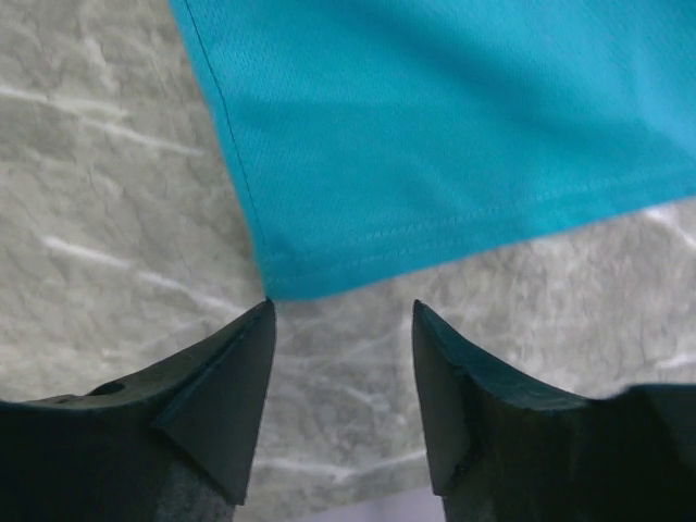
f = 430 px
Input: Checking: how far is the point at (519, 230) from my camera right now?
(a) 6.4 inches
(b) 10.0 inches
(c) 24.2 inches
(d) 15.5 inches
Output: a
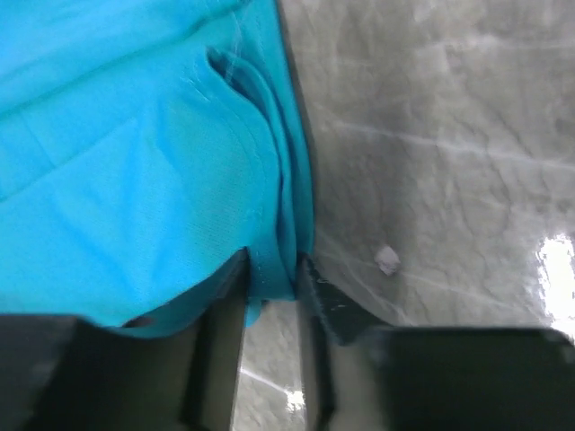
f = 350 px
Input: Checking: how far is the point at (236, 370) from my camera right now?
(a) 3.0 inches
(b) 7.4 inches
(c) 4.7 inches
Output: c
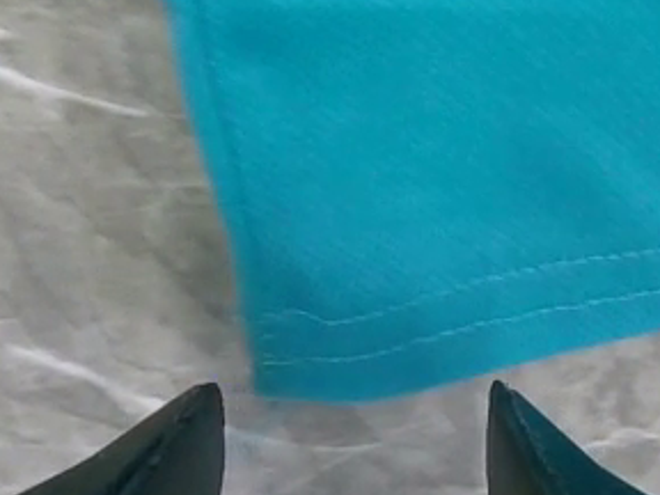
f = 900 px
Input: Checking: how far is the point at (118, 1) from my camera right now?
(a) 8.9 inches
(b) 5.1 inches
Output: b
